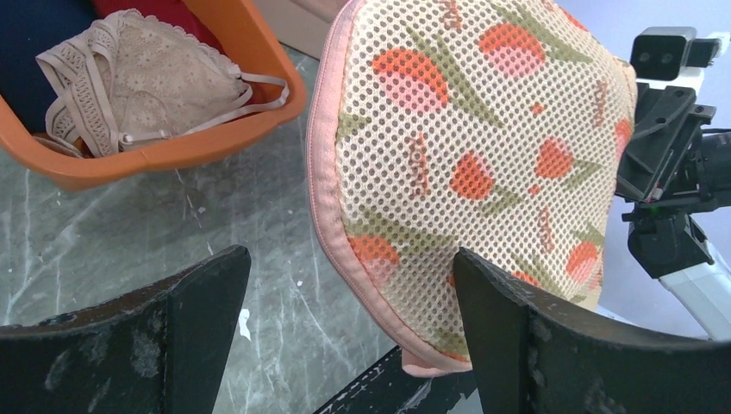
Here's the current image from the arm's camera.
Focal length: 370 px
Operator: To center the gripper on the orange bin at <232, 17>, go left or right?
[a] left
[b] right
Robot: [a] left
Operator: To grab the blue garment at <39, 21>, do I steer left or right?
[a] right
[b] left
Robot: [b] left
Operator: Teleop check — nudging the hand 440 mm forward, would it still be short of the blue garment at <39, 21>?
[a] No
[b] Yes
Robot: [a] No
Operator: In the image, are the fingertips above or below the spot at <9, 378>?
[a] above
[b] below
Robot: [a] above
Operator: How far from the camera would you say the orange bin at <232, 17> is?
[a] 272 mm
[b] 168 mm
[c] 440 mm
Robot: [c] 440 mm
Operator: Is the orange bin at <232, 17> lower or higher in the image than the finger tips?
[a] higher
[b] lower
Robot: [a] higher
